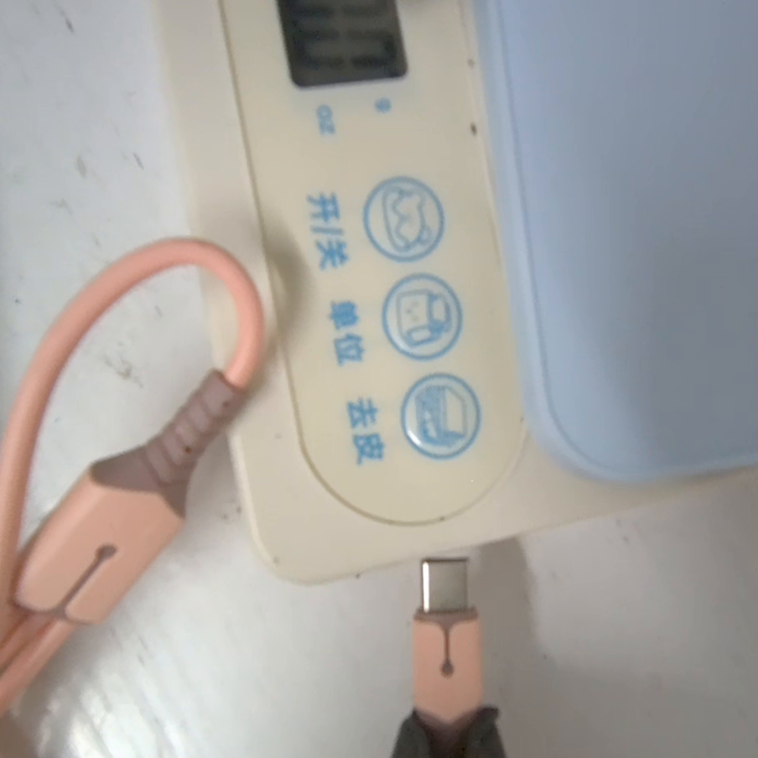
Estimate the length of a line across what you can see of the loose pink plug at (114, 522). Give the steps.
Physical size ≈ 4.1 cm
Edges: (38, 612), (235, 382)
Size in pixels = sqrt((235 - 38)^2 + (612 - 382)^2) = 303 px
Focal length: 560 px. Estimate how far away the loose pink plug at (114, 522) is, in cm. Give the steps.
Distance = focal length * physical size / size in pixels = 560 * 4.1 / 303 = 7.6 cm
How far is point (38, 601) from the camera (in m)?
0.08
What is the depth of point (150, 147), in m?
0.10
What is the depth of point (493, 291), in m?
0.09
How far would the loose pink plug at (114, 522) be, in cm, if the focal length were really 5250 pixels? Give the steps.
Distance = focal length * physical size / size in pixels = 5250 * 4.1 / 303 = 71.0 cm
